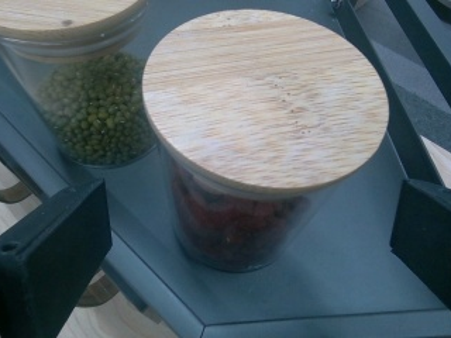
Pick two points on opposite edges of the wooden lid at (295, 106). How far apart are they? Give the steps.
Physical span: about 6.6 cm
Edges: (142, 84), (386, 119)
Apparent span = sqrt((386 - 142)^2 + (119 - 84)^2) = 246 px
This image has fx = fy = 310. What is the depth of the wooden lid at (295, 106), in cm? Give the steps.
Depth = focal length * physical span / apparent span = 310 * 6.6 / 246 = 8.3 cm
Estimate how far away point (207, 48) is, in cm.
9.2
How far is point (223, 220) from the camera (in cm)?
9.2
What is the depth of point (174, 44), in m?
0.093
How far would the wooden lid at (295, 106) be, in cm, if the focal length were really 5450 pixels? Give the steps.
Depth = focal length * physical span / apparent span = 5450 * 6.6 / 246 = 146.2 cm
